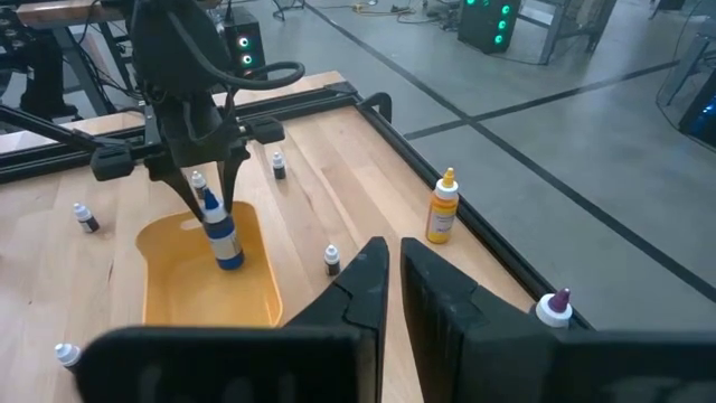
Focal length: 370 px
- Width of the small bottle near x=219, y=228 please.
[a] 1.4 cm
[b] 0.3 cm
[c] 3.1 cm
[d] 0.6 cm
- [c]
- How far away does the yellow bottle near x=443, y=200 sit from the point where this was shot?
[a] 70.4 cm
[b] 46.5 cm
- [b]
